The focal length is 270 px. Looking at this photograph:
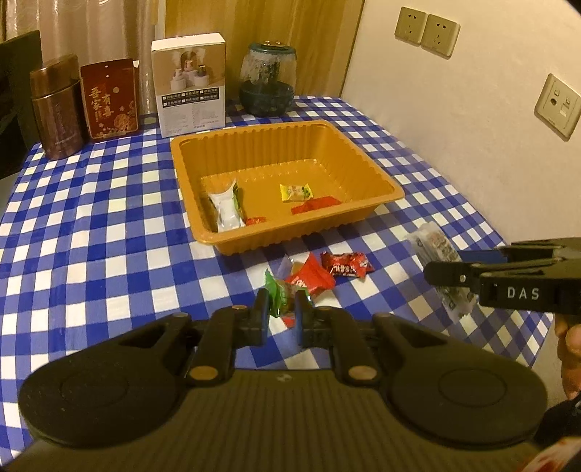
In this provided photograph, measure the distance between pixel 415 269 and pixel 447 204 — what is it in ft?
0.686

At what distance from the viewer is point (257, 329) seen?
9.1cm

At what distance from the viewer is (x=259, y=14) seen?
47.3 centimetres

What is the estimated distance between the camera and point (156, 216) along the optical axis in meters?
0.337

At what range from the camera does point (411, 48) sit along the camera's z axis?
47.5cm

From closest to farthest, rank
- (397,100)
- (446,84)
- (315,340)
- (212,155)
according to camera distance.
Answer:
(315,340)
(212,155)
(446,84)
(397,100)

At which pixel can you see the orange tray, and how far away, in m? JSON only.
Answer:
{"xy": [366, 170], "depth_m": 0.381}

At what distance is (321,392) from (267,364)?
0.661 ft

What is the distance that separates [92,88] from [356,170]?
0.496 m

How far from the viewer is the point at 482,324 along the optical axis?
0.911 ft

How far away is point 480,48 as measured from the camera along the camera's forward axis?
326 millimetres

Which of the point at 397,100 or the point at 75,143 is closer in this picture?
the point at 75,143

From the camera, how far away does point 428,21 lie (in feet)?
1.304

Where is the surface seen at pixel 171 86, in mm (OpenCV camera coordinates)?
(-201, -257, 409)

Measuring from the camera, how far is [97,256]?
276 millimetres

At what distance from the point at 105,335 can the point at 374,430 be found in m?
0.273

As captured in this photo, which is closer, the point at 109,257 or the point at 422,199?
the point at 109,257

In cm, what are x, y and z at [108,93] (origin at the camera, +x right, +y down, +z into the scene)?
(-32.5, -25.2, 37.9)
